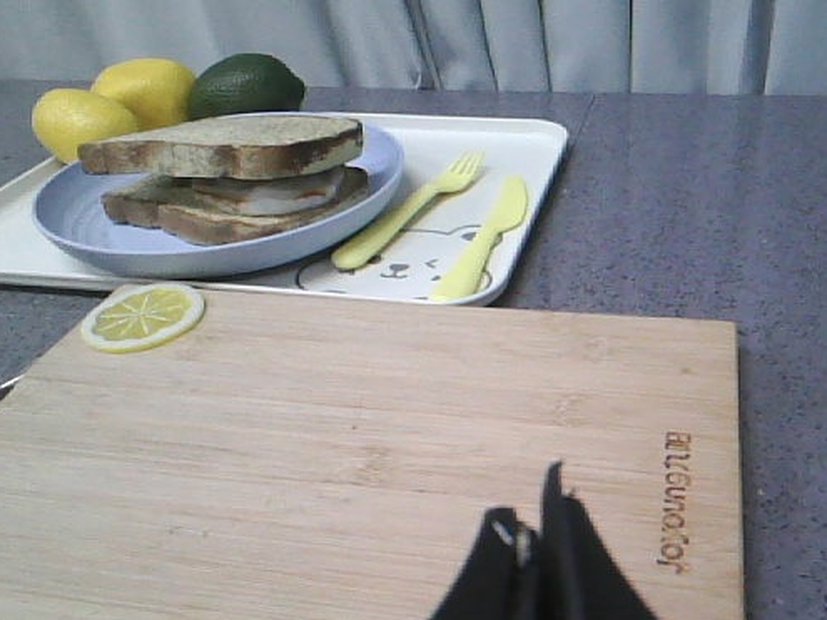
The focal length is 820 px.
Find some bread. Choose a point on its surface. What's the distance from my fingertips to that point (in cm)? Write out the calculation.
Where the fingertips would meet: pixel (542, 567), depth ≈ 11.7 cm
Bread: pixel (256, 144), depth ≈ 45.1 cm
Ahead = object depth - fingertip depth = 45.1 - 11.7 = 33.4 cm
Right of the fingertips ≈ -14.7 cm
Down from the fingertips ≈ -13.9 cm
Straight-line distance = √(ahead² + right² + down²) = √(33.4² + (-14.7)² + (-13.9)²) = 39.0 cm
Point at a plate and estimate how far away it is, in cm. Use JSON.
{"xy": [67, 209], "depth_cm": 51.5}
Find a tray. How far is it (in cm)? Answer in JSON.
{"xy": [523, 147], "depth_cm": 61.0}
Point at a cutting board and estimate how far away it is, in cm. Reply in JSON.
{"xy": [238, 507], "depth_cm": 31.1}
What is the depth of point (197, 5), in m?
0.750
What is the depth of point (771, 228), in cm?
50.3
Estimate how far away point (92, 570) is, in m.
0.291
